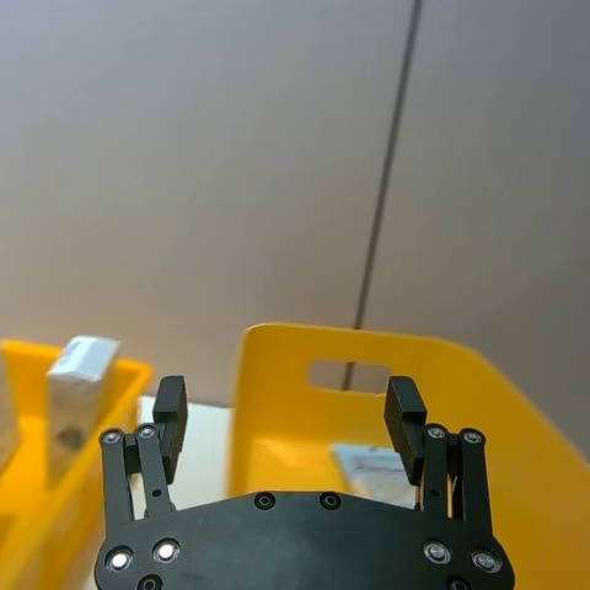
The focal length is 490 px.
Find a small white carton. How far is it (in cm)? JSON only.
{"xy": [79, 381], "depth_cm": 32.5}
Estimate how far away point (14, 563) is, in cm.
22.4
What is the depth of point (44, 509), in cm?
25.6
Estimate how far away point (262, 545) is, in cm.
10.9
